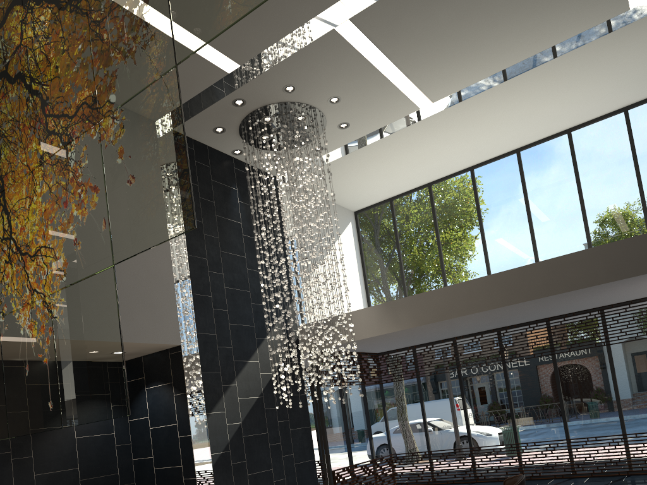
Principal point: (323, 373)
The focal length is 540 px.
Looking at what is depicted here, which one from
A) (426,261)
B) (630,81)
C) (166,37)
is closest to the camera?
(166,37)

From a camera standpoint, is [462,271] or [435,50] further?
[462,271]

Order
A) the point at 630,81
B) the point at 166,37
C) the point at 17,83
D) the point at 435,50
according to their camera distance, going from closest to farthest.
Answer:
the point at 166,37 → the point at 17,83 → the point at 435,50 → the point at 630,81

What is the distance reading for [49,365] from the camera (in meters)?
2.29

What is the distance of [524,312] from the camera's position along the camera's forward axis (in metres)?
8.52

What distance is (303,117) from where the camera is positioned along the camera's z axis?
24.8ft

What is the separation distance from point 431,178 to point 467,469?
5690 mm

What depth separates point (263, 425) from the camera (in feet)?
27.3

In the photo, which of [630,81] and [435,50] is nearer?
[435,50]

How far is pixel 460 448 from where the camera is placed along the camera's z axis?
10.4 metres

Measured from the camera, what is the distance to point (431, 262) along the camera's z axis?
10.8 meters

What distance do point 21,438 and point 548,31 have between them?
8.19 m

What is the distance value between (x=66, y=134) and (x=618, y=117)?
31.2 ft

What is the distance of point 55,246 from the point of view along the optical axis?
226cm

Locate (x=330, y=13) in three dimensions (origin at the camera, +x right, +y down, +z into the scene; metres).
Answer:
(0.07, -3.94, 5.96)

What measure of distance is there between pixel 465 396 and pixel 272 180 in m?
5.50

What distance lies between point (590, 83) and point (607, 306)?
342 cm

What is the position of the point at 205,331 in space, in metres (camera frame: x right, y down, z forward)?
(-1.66, -0.59, 7.65)

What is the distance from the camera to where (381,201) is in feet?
37.5

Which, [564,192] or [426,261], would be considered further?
[426,261]

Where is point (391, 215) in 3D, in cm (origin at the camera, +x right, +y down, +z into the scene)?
(141, -328, 1133)

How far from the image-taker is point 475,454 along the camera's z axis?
10.3m

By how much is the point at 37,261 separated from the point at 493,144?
9073mm
